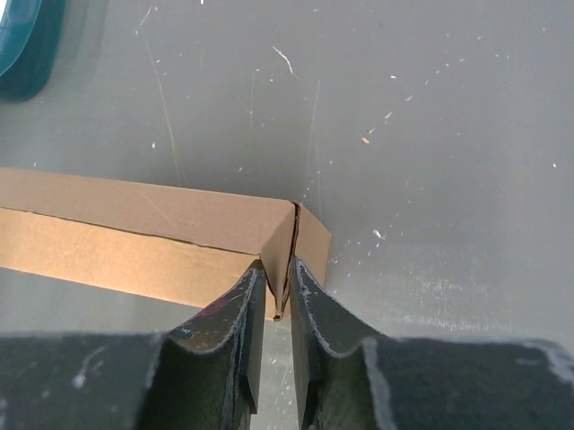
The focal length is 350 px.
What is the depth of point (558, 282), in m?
0.308
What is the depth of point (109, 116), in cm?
42.9
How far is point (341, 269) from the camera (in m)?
0.348
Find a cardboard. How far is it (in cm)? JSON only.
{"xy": [178, 245], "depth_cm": 17.8}
